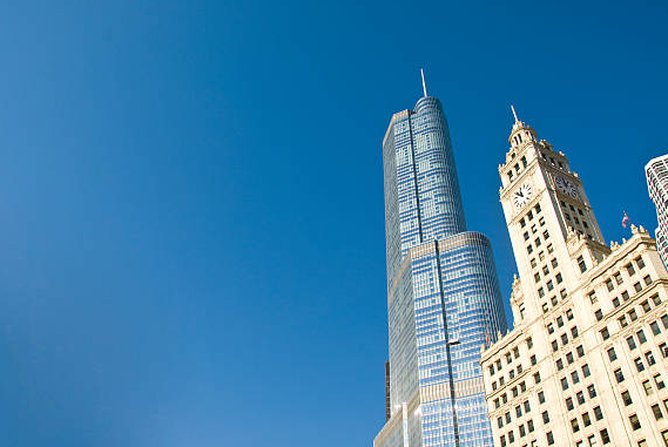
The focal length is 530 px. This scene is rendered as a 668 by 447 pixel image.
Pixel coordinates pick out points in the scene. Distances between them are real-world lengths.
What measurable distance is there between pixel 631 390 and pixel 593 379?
6.54 m

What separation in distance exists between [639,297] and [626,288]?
3308mm

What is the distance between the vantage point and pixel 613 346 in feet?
248

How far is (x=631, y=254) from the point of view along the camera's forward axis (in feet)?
254

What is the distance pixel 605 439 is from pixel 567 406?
805 centimetres

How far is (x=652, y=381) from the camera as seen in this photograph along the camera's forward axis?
2698 inches

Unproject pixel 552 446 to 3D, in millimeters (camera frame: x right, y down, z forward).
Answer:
(32506, 33159, 79337)

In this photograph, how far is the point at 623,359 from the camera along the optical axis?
7318 cm

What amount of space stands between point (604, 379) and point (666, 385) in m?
9.23

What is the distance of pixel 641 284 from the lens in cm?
7504

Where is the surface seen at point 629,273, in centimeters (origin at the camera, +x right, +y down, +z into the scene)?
(4316, 734, 7759)

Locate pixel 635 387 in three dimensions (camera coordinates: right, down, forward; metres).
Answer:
(39.70, 21.60, 70.15)

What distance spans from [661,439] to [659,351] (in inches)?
423

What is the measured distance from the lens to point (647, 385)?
69273 mm

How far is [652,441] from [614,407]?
21.2 ft

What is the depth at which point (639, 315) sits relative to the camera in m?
73.5

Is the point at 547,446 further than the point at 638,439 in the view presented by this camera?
Yes

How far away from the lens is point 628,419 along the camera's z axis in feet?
229

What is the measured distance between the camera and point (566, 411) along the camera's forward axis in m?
79.6

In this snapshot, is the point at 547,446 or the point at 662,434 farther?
the point at 547,446
